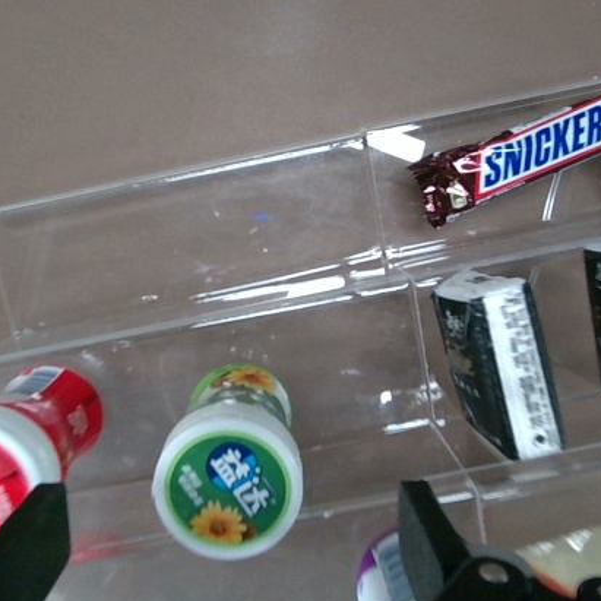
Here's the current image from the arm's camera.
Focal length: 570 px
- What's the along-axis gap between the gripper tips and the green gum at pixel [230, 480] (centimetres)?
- About 4.4 centimeters along the axis.
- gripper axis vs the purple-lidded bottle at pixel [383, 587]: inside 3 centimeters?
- No
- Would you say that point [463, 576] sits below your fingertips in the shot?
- Yes.
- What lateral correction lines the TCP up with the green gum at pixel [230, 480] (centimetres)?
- Should be 0.6 centimeters to the left.
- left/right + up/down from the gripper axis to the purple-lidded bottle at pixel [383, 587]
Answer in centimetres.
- The gripper should go 4.8 centimeters to the right and 5.6 centimeters down.
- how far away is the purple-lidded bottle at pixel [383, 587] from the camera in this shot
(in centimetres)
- It's roughly 19.8 centimeters from the lens.
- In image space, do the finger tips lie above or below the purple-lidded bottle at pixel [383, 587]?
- In the picture, the finger tips are above the purple-lidded bottle at pixel [383, 587].
